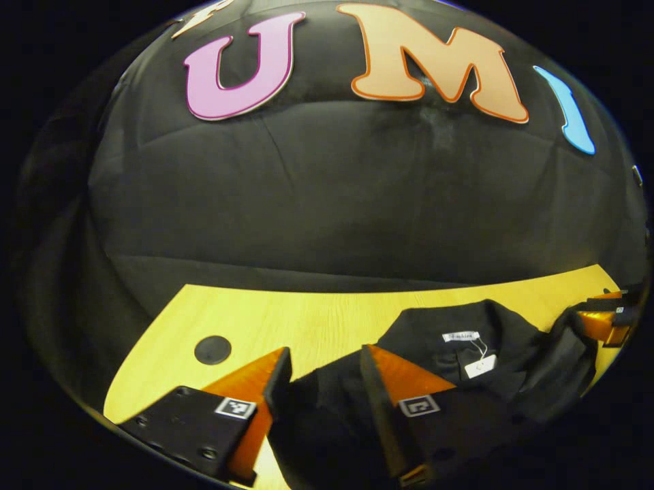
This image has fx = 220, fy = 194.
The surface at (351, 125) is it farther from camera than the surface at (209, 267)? No.
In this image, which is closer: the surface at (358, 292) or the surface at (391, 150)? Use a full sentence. Between the surface at (358, 292) and the surface at (391, 150), the lens is nearest to the surface at (391, 150).
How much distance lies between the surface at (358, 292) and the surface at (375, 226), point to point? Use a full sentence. The actual distance between the surface at (358, 292) and the surface at (375, 226) is close to 5.4 in.
